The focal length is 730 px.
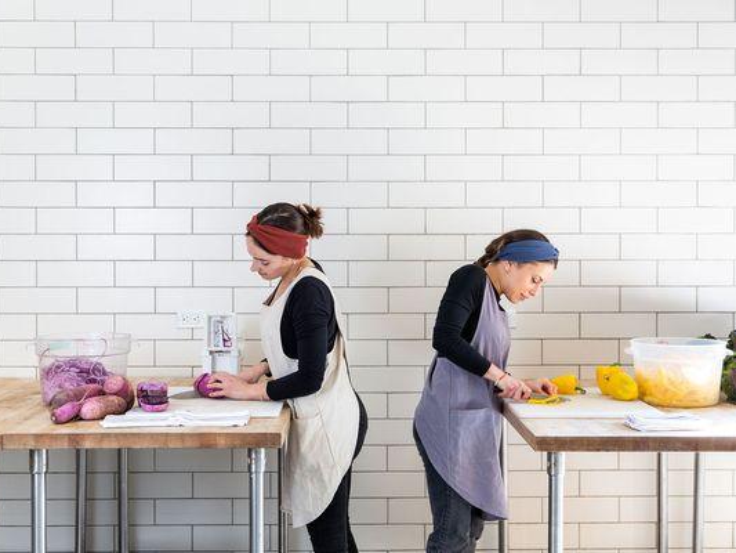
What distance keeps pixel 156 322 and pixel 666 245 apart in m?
2.44

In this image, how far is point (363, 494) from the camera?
3.51 m

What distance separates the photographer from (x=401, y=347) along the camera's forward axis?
3491 mm

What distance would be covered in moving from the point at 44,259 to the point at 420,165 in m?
1.82

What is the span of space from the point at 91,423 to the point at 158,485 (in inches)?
51.6

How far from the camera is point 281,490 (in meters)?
2.89

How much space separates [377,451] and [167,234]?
4.69 feet

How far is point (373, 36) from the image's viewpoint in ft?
11.3

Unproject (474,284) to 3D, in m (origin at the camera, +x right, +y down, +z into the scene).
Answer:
(0.39, 0.03, 2.69)

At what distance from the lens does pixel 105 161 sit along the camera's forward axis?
346cm

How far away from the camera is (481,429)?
8.87 feet

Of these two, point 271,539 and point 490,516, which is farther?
point 271,539

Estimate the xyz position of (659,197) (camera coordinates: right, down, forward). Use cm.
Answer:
(138, -38, 348)

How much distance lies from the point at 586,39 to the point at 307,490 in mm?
2405

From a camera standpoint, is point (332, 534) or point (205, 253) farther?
point (205, 253)

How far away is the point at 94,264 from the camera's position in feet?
11.4

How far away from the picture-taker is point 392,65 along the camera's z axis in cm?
346

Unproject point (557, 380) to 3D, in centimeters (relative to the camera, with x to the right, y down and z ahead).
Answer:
(75, 41, 291)

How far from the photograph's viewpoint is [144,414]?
2.36 meters

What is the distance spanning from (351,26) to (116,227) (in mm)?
1449

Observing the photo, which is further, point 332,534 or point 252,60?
point 252,60
